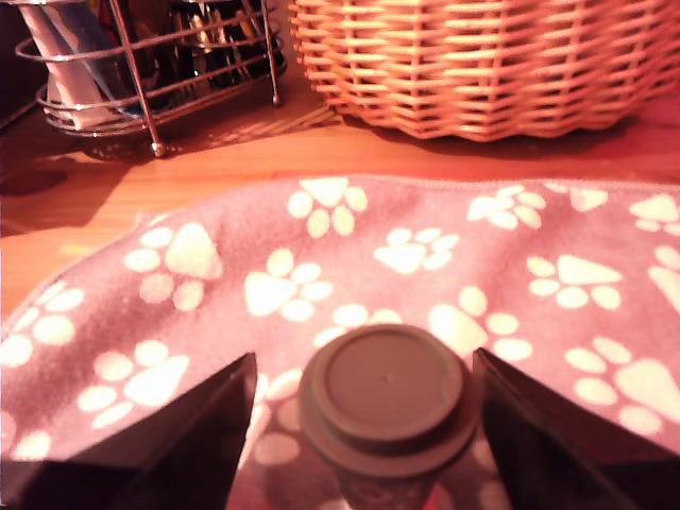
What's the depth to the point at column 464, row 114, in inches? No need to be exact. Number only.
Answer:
9
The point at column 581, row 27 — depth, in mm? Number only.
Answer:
202
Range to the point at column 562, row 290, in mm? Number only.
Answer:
168
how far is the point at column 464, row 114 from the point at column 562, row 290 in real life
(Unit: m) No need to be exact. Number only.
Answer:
0.11
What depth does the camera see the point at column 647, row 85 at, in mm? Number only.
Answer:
232
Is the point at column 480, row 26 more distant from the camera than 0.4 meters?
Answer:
no
